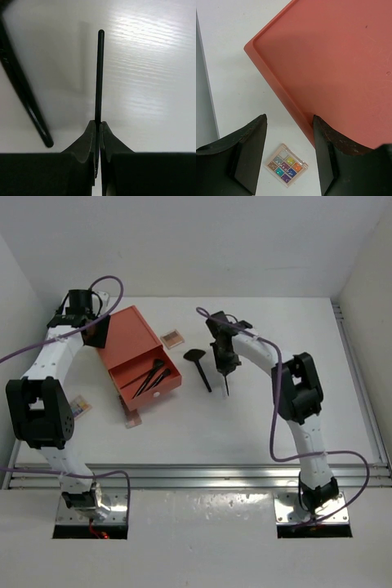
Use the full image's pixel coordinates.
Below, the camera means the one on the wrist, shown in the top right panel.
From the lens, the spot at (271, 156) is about 344 millimetres away.
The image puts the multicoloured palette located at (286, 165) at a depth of 336 millimetres.
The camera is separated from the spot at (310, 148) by 317 millimetres.
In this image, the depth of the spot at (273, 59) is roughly 146 millimetres.
